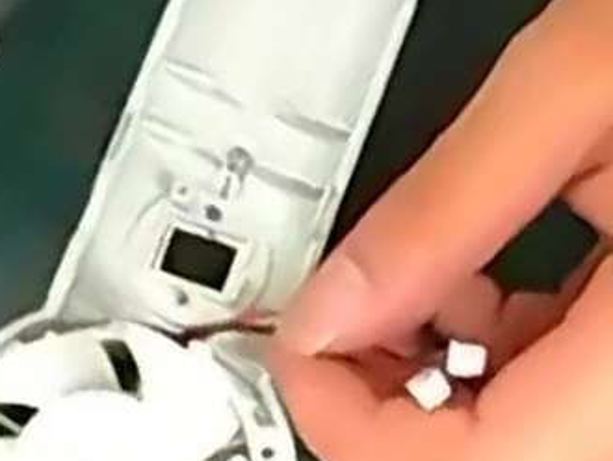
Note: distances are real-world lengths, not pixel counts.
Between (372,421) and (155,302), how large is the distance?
0.056 m

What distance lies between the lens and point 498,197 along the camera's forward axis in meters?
0.231

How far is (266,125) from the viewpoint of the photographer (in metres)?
0.270

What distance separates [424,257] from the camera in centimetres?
23.0

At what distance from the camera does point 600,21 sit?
0.234 meters

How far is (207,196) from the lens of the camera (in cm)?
26.4

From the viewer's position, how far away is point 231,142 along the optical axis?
269mm

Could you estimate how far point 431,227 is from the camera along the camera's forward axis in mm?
231

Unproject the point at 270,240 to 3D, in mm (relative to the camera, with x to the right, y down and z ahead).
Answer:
(-7, 2, 261)

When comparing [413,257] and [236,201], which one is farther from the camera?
[236,201]

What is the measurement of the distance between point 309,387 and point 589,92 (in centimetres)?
6.6

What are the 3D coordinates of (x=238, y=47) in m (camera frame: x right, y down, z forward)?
(-0.013, -0.036, 0.277)

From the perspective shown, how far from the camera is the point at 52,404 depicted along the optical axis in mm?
228

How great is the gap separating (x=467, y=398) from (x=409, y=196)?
0.125 ft

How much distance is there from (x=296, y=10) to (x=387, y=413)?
3.68 inches

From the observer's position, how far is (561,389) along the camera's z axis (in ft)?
0.685

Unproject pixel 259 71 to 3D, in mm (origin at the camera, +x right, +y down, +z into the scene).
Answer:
(-9, -31, 275)

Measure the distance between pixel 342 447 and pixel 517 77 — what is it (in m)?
0.068
